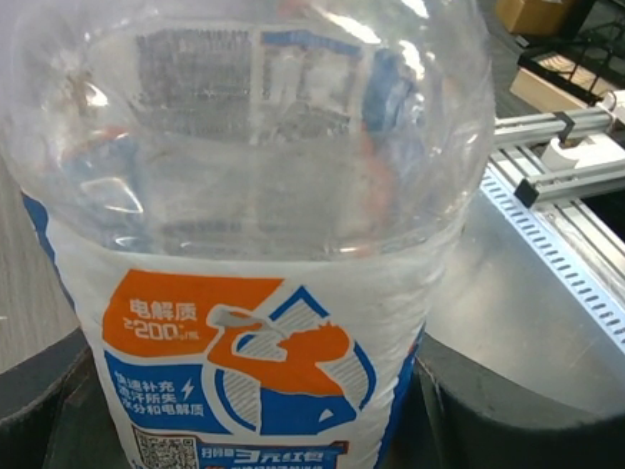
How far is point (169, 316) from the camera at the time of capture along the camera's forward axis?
0.072 meters

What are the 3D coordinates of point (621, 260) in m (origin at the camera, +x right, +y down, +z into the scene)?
(0.360, 0.031, 0.684)

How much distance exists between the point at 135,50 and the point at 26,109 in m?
0.016

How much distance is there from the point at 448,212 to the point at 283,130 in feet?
0.078

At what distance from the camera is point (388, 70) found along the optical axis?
7.2 cm

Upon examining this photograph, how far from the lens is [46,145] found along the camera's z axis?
68mm

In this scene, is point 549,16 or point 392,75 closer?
point 392,75

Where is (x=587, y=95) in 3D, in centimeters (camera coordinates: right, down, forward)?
(110.4, -56.4, 234.9)

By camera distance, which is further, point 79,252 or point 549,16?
point 549,16

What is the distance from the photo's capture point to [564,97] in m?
2.346

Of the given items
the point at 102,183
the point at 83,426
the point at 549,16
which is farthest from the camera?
the point at 549,16

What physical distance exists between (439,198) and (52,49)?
54 mm

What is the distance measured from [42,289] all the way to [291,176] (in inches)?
19.67

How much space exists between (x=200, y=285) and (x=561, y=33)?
3.278 meters

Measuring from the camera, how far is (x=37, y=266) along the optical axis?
1.692 ft

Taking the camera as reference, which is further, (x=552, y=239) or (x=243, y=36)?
(x=552, y=239)

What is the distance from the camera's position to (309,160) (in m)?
0.070

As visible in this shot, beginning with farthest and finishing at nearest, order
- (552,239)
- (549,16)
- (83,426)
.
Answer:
(549,16), (552,239), (83,426)

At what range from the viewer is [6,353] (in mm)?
450

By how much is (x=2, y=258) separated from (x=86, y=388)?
0.496 meters

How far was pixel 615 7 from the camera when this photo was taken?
319.4 centimetres

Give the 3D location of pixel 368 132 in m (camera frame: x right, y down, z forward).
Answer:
(0.007, -0.013, 0.071)

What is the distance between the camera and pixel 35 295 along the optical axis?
0.495m
